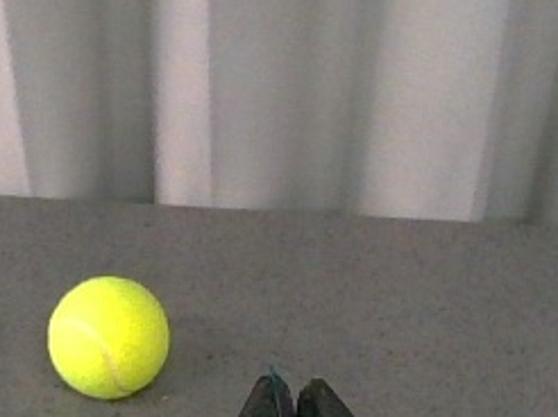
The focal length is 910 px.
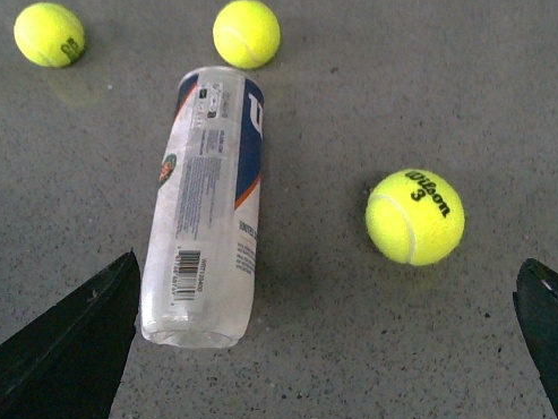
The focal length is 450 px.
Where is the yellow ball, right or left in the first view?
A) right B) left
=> B
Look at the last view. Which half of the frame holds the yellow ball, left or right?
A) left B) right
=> B
